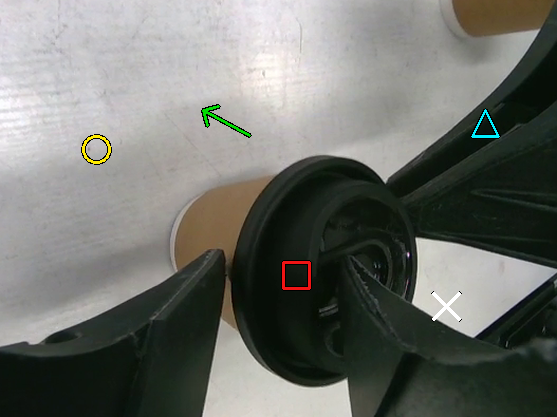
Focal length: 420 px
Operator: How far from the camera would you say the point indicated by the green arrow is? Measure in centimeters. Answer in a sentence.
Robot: The point indicated by the green arrow sits about 22.5 cm away.
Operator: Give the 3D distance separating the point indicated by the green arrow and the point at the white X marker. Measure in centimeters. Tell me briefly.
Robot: 28.4 cm or so.
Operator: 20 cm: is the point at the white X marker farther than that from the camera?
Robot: yes
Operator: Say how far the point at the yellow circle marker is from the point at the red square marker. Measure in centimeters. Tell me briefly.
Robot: Just about 12.0 cm.
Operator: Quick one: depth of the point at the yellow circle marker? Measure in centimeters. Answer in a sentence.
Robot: The depth is 19.7 cm.
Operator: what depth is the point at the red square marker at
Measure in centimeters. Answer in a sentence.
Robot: The point at the red square marker sits about 13.5 cm away.
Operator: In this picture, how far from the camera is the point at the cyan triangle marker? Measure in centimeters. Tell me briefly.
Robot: 17.8 cm.
